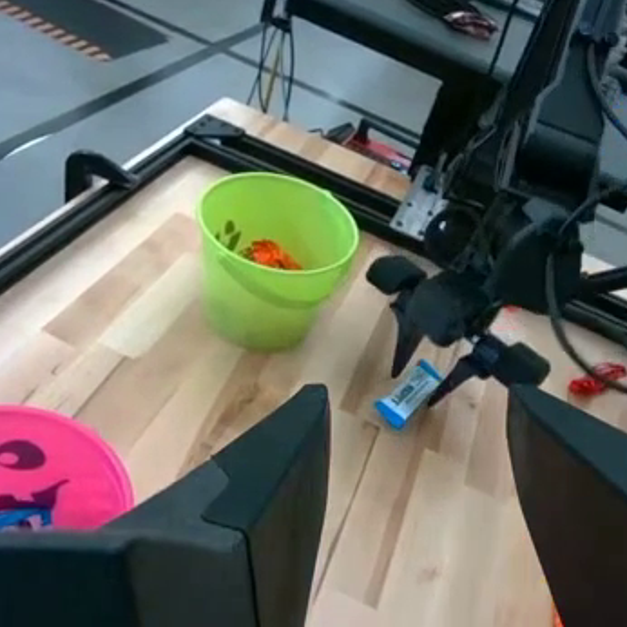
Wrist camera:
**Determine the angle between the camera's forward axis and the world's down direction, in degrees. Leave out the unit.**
46

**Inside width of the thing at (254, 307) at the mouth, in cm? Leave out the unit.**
14.1

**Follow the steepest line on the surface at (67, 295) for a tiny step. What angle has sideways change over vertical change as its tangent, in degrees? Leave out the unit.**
90

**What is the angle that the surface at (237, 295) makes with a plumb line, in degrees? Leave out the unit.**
9

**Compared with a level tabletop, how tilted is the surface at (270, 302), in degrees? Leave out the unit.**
82

